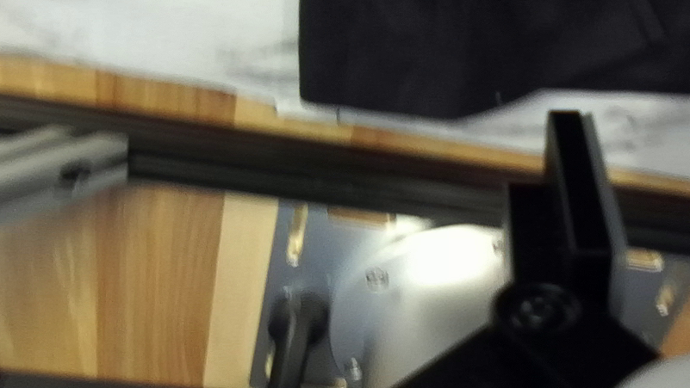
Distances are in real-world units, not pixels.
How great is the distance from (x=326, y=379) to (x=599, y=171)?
1.080ft

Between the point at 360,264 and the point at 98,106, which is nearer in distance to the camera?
the point at 98,106

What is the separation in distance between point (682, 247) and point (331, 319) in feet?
0.513

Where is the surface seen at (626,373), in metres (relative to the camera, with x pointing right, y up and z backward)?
(0.028, -0.018, -0.090)

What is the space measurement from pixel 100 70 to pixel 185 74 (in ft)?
0.105

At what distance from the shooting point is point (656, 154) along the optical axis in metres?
0.350

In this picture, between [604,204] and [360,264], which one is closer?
[604,204]

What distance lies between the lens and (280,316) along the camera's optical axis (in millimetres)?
409

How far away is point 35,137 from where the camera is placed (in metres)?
0.334

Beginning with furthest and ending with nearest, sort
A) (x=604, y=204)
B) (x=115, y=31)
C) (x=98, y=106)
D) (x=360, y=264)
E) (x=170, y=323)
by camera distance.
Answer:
(x=170, y=323), (x=360, y=264), (x=98, y=106), (x=115, y=31), (x=604, y=204)

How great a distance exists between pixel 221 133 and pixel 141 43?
0.047 m

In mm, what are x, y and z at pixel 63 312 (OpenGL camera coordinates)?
(-123, -52, -428)

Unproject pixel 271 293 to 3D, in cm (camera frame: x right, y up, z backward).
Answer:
(-3.1, -4.3, -40.9)

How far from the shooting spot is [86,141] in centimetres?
33.7

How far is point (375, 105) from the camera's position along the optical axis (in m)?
0.326

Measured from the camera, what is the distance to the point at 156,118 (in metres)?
0.354

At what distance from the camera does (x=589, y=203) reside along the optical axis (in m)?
0.117

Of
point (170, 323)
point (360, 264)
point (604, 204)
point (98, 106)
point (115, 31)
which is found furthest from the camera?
point (170, 323)

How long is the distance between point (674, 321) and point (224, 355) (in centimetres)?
21.1

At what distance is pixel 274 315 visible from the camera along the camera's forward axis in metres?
0.411

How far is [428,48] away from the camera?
31.2cm

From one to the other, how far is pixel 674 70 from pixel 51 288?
0.280 m
